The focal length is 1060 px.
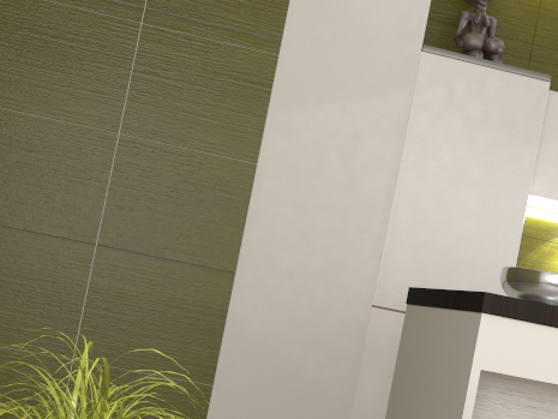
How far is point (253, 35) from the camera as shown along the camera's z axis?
4.00 meters

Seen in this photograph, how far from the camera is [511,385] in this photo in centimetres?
291

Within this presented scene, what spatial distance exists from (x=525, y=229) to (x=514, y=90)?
2.44 ft

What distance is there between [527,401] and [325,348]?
1.19 metres

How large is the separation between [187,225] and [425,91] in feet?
3.44

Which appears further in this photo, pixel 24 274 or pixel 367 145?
pixel 367 145

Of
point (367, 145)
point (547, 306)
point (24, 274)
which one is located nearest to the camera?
point (547, 306)

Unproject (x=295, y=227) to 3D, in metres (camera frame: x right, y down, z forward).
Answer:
(0.06, 0.07, 3.99)

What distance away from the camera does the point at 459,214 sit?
13.5ft

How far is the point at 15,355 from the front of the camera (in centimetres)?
379

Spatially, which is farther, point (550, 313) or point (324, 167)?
point (324, 167)

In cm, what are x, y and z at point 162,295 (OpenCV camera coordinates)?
(-43, 32, 389)

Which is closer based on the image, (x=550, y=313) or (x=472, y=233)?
(x=550, y=313)

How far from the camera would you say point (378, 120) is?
13.3 ft

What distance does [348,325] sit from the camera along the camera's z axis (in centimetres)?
401

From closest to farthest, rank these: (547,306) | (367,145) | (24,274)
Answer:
1. (547,306)
2. (24,274)
3. (367,145)

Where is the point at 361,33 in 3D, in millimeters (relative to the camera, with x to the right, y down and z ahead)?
(314, -667, 4075)

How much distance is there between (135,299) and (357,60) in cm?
123

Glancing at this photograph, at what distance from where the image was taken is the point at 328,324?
3992 mm

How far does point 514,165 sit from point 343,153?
2.23 feet

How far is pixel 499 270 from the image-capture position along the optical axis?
162 inches

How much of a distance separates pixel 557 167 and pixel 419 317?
56.4 inches

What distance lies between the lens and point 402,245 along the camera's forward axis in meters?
4.06
